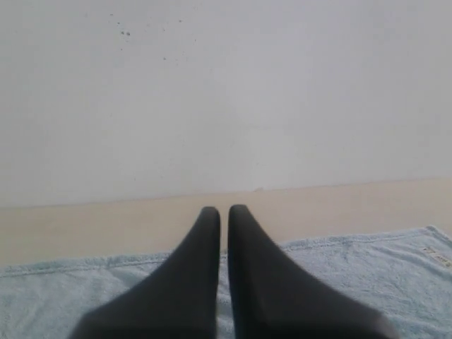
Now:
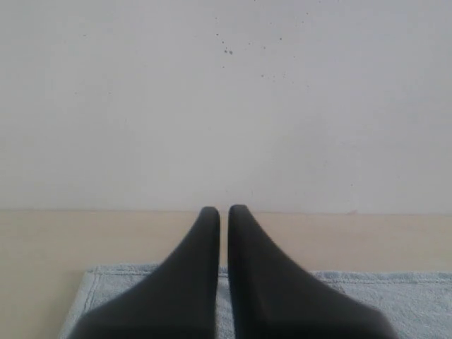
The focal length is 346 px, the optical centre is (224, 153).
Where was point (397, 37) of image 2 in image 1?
[288, 22]
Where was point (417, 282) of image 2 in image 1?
[311, 246]
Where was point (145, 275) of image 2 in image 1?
[42, 275]
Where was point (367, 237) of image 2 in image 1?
[271, 211]
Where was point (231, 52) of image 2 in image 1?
[128, 34]
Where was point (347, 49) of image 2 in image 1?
[245, 34]
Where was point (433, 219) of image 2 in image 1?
[327, 189]
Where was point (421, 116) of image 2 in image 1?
[312, 96]
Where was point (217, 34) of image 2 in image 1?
[111, 14]
